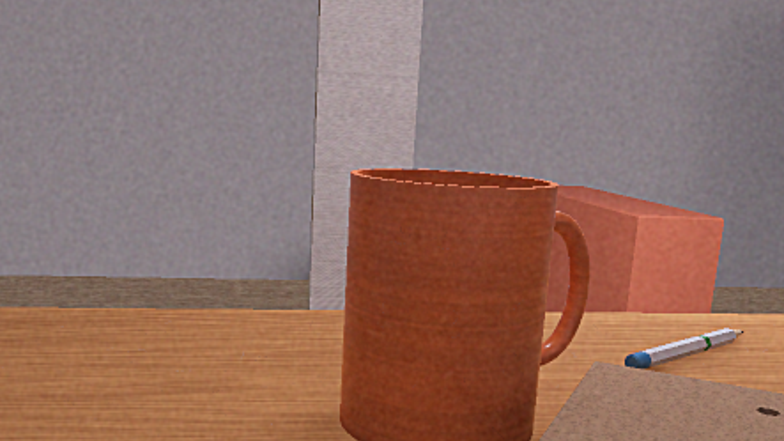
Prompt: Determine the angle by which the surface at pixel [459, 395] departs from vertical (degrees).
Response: around 0 degrees

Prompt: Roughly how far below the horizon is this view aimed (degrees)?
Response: around 7 degrees

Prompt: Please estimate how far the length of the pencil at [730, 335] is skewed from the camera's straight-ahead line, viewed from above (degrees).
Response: around 49 degrees

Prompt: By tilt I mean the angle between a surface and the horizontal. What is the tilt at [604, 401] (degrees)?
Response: around 0 degrees

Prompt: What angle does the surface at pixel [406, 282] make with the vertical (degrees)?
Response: around 0 degrees

